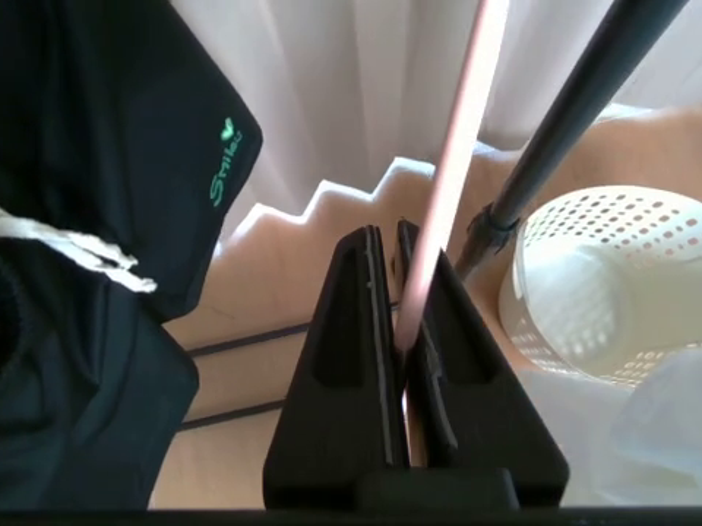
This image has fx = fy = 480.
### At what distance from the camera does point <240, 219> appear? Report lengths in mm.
Roughly 1199mm

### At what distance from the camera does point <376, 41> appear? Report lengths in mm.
Roughly 773mm

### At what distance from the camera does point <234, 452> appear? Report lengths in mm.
Roughly 1113mm

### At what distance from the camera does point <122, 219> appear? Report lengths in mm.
Roughly 324mm

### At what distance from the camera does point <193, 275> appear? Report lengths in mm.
Roughly 478mm

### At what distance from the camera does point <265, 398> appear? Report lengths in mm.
Roughly 1142mm

